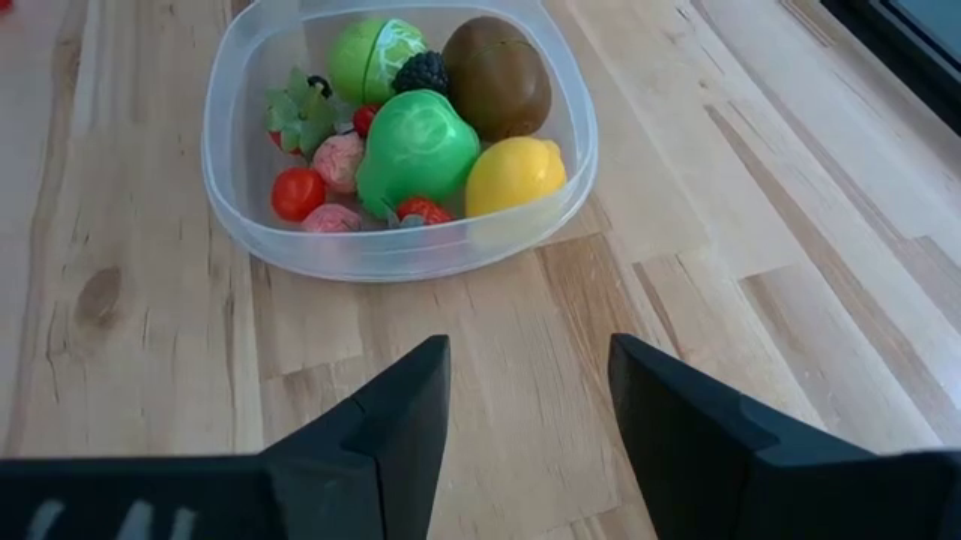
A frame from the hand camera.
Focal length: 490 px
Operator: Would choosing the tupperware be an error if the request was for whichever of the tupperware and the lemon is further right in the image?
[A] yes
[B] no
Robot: A
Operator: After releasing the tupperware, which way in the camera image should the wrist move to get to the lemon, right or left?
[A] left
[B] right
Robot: B
